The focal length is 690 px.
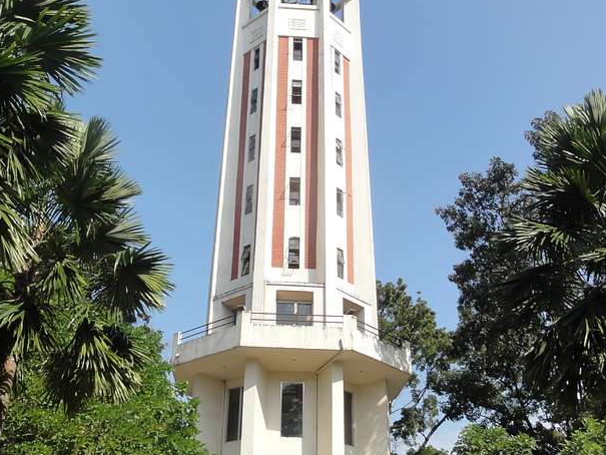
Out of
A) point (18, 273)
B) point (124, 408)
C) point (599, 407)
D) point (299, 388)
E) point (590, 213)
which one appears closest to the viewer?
point (18, 273)

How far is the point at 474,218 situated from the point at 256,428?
17.5 meters

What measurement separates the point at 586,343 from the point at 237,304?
1793cm

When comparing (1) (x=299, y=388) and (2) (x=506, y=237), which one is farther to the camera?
(1) (x=299, y=388)

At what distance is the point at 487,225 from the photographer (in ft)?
121

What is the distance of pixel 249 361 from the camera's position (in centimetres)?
2658

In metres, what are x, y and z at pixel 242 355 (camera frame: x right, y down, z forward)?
(-2.31, 4.90, 26.48)

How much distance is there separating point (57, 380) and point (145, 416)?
805 cm

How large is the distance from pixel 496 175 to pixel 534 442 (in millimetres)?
15788

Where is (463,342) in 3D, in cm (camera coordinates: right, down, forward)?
(841, 603, 3642)

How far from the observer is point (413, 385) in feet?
128

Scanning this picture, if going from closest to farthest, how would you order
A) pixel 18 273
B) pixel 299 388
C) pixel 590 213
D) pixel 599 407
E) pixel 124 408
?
pixel 18 273
pixel 590 213
pixel 124 408
pixel 299 388
pixel 599 407

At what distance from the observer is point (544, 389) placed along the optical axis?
14.8m

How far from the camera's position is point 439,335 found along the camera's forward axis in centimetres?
3919

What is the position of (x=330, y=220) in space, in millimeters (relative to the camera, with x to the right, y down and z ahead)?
(1143, -276, 29342)

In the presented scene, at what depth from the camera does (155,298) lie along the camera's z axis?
13970mm

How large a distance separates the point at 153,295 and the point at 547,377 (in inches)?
329

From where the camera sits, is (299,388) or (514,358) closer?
(299,388)

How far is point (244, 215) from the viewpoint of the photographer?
31.0 metres

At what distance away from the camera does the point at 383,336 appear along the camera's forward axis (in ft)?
127

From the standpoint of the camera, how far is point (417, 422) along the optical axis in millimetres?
39058

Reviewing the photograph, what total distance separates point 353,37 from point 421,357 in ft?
58.4

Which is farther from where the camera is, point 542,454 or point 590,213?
point 542,454
